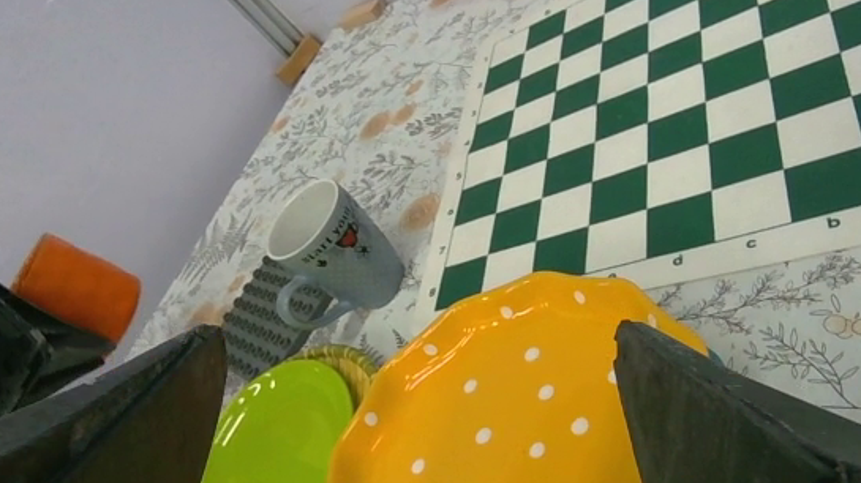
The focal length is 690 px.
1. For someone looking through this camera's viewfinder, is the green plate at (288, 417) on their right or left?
left
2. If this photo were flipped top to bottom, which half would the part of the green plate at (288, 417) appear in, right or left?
left
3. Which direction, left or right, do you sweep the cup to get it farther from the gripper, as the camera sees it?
left
